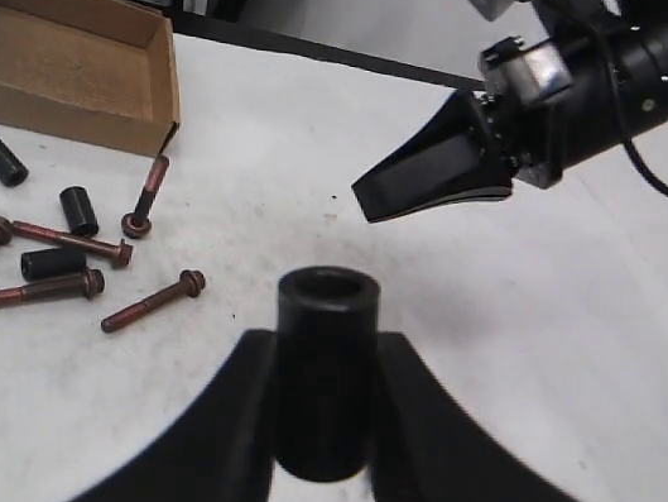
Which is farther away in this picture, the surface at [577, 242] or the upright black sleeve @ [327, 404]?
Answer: Looks like the surface at [577, 242].
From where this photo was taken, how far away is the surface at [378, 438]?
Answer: I'd say 107 mm.
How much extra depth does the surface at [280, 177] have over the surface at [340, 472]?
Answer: Around 451 mm deeper.
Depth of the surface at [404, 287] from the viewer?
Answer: Maybe 550 mm.
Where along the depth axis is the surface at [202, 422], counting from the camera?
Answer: Close to 83 mm.
